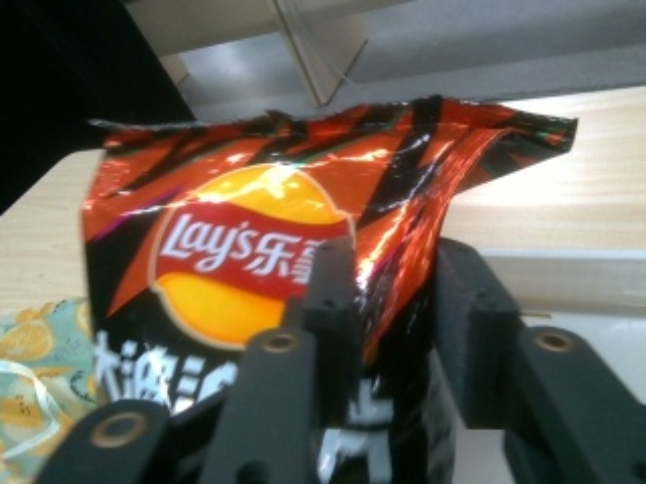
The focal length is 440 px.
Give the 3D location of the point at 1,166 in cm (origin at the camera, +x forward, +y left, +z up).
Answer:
(113.1, 79.5, 18.8)

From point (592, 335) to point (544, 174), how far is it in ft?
0.402

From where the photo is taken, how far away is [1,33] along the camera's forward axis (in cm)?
113.8

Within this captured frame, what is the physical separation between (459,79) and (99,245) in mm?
1566

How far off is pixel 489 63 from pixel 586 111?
4.495 feet

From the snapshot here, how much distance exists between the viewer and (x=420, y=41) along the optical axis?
1.783m

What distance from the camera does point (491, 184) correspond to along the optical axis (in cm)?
29.8

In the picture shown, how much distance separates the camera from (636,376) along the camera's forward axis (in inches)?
7.37

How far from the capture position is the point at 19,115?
3.834 ft

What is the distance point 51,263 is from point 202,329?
0.394 m

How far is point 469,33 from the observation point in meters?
1.693

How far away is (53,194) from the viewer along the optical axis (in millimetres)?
552

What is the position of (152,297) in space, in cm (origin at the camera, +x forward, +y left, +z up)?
(14.0, 5.3, -1.7)

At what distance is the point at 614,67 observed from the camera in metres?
1.263

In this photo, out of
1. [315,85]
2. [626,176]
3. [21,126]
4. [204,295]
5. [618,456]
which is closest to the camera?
[618,456]

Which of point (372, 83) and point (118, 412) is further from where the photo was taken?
point (372, 83)

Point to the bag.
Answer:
(257, 232)

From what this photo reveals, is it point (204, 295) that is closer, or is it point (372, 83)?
point (204, 295)
